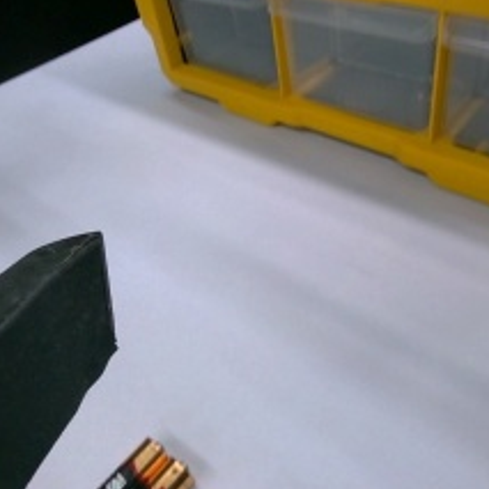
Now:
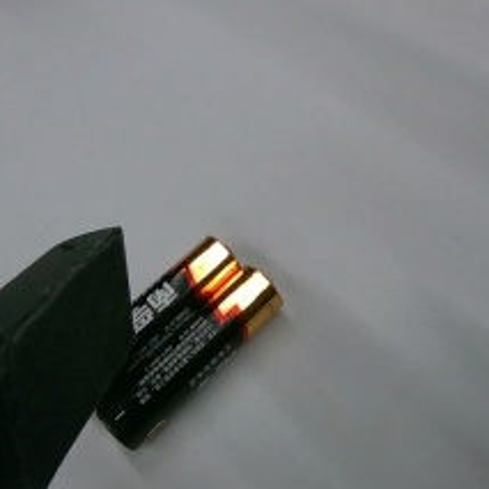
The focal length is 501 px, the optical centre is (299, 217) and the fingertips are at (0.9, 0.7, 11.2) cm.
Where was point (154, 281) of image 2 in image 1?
[111, 472]
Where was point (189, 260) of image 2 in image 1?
[133, 457]
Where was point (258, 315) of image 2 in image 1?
out of view
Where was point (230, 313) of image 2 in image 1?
out of view
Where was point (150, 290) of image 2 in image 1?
[108, 480]
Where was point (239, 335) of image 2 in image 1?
out of view
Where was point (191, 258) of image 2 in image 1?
[135, 455]
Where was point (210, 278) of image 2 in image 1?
[146, 468]
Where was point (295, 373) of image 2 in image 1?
out of view
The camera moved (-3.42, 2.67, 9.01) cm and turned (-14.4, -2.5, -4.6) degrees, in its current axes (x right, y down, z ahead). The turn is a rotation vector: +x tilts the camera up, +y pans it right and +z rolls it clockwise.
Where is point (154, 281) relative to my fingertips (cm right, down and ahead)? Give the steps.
Same point in image 1: (111, 472)
Lens distortion: small, but the point shifts too little to triangulate reliably
Depth by eye ≈ 12.8 cm
Right of the camera = (x - centre x) · depth / focal length = (154 - 299) · 12.8 / 501 = -3.7 cm
Down from the camera = (y - centre y) · depth / focal length = (281 - 217) · 12.8 / 501 = 1.6 cm
Offset = (right, down, depth) - fingertips = (-3.7, 1.6, 12.8) - (0.9, 0.7, 11.2) = (-4.6, 0.9, 1.6) cm
Between the fingers? maybe
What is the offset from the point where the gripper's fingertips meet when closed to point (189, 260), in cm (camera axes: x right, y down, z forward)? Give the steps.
Same point in image 1: (133, 457)
Lens distortion: small
Without the rotation = (133, 457) rotated by (14.4, 2.5, 4.6) degrees = (157, 303)
Parallax in y = 303 - 260 = 43 px
Pixels from centre = 303 - 217 = 86 px
Depth = (focal length · move down - pixels from centre · move ahead) / parallax = (501 · 2.67 - 86 · 9.01) / 43 = (1337.67 - 774.86) / 43 = 562.81 / 43 = 13.1 cm
Right of the camera = (x - centre x) · depth / focal length = (189 - 299) · 13.1 / 501 = -2.9 cm
Down from the camera = (y - centre y) · depth / focal length = (260 - 217) · 13.1 / 501 = 1.1 cm
Offset = (right, down, depth) - fingertips = (-2.9, 1.1, 13.1) - (0.9, 0.7, 11.2) = (-3.8, 0.4, 1.9) cm
Between the fingers? no
